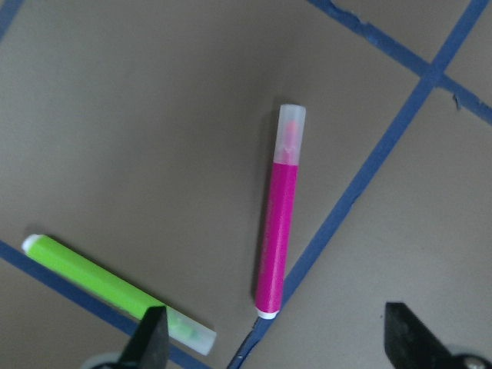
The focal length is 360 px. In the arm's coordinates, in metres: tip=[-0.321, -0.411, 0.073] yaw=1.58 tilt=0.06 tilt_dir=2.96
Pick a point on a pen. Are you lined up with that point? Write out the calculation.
Pen: pixel (269, 288)
Spot straight below the gripper: (266, 274)
Offset right in the image ≈ 0.002 m
Offset up in the image ≈ -0.009 m
Image right, in the arm's axes = (cos(yaw), sin(yaw)) = (cos(1.58), sin(1.58)) = (-0.009, 1.000)
Image up, in the arm's axes = (-sin(yaw), cos(yaw)) = (-1.000, -0.009)
Move = offset right × image right + offset up × image up = 0.002 × (-0.009, 1.000) + (-0.009) × (-1.000, -0.009) = (0.009, 0.002) m
Target = tip + move = (-0.321, -0.411) + (0.009, 0.002) = (-0.312, -0.409) m
Length of the move = √(0.009² + 0.002²) = 0.009 m
Lined up (within 0.02 m)? 0.009 < 0.02, so yes
